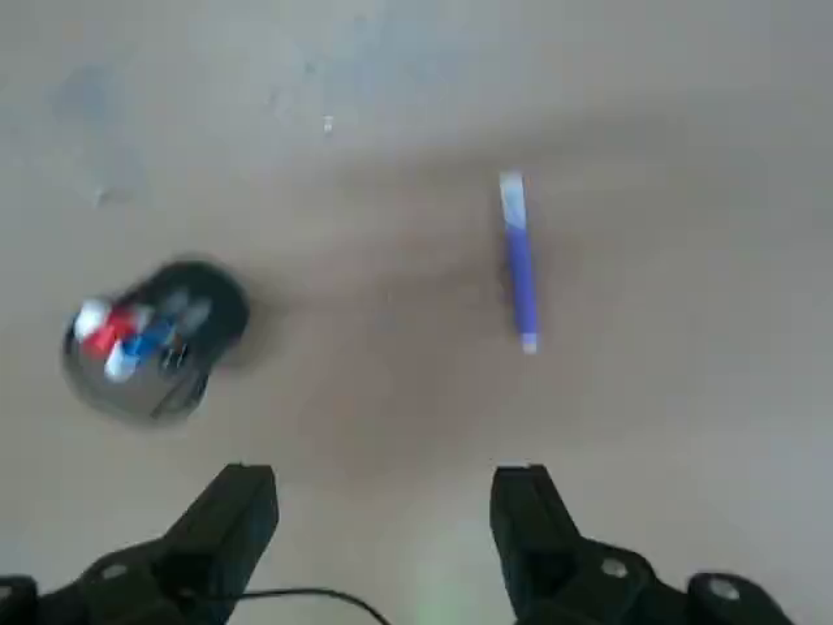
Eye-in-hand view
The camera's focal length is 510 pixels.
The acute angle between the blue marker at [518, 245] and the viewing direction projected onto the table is 13 degrees.
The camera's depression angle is 66 degrees.
